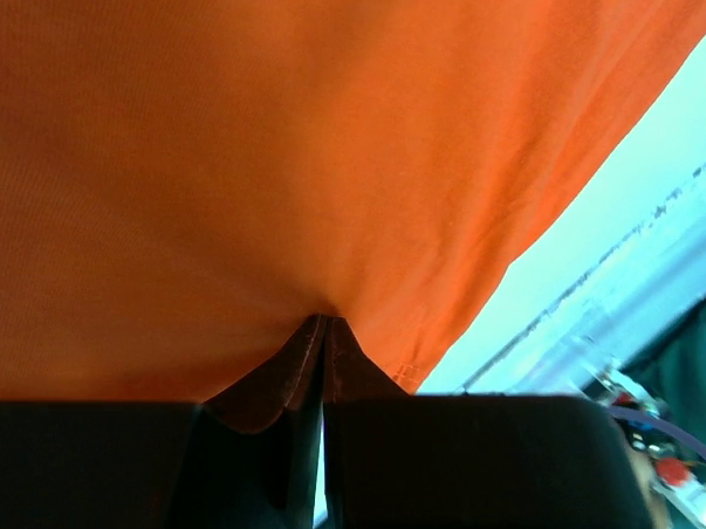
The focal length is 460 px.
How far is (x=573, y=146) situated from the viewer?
6.71 inches

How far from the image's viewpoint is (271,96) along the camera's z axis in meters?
0.088

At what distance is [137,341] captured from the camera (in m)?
0.113

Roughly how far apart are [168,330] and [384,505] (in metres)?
0.099

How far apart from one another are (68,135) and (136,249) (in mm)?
28

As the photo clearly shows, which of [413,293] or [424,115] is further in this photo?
[413,293]

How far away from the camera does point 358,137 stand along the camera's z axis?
107 millimetres

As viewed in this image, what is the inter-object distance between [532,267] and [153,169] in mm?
188

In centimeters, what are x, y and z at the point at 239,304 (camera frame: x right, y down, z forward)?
(-3.1, 1.1, 12.4)

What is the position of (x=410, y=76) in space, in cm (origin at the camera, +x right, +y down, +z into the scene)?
(1.3, -4.3, 10.5)

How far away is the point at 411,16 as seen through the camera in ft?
0.310

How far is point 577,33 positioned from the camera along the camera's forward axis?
0.419ft

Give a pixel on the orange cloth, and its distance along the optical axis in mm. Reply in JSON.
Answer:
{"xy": [266, 137], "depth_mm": 94}

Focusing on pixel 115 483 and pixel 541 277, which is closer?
pixel 115 483

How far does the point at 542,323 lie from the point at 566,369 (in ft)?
0.562

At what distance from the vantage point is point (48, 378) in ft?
0.343

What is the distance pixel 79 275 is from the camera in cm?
9.1

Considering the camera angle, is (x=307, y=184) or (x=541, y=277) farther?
(x=541, y=277)
